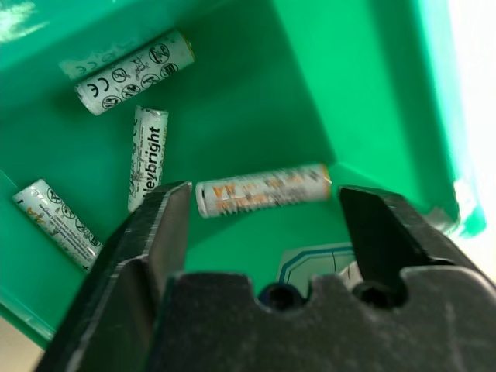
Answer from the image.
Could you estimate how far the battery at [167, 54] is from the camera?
144 mm

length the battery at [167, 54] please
57 mm

